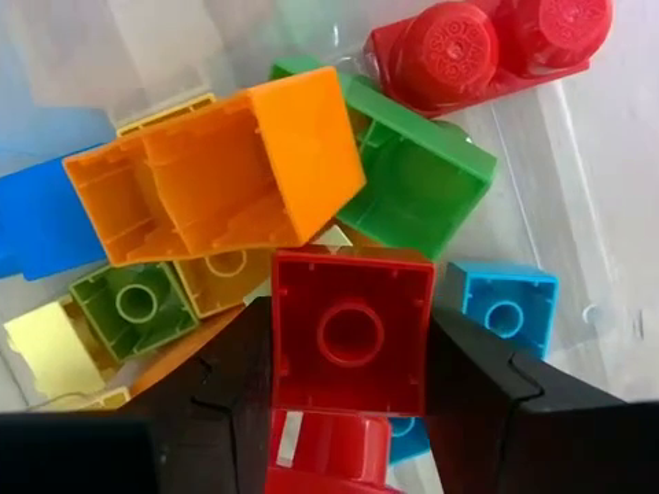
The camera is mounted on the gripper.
The surface at (511, 153) sits 168 millimetres from the camera.
The distance from the camera to the surface at (489, 281) comes out to 152 millimetres.
The estimated distance from the surface at (511, 153) to the surface at (409, 121) is 62 millimetres.
Between the surface at (409, 121) and the surface at (195, 382), the greater distance from the camera belongs to the surface at (409, 121).
The estimated depth of the surface at (398, 110) from the camera is 128 millimetres.
